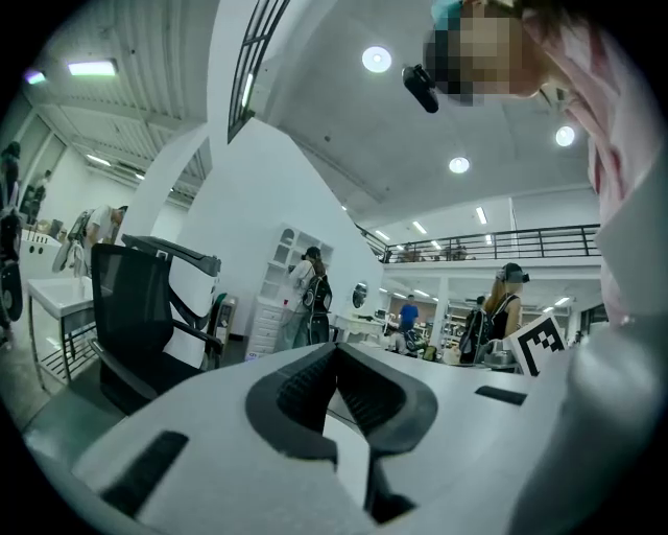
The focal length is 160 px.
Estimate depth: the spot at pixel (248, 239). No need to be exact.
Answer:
approximately 211 cm
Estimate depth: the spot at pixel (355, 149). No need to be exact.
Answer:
approximately 478 cm
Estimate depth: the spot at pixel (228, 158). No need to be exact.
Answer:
approximately 189 cm
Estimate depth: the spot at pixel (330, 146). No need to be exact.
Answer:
approximately 490 cm
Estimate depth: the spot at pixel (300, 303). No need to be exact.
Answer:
approximately 164 cm
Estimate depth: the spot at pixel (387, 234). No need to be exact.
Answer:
approximately 734 cm
